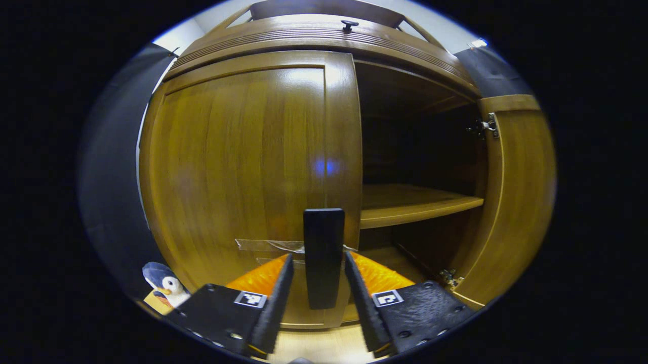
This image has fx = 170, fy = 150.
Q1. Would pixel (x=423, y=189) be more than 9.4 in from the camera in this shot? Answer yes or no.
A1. yes

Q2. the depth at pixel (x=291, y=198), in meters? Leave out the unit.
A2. 0.137

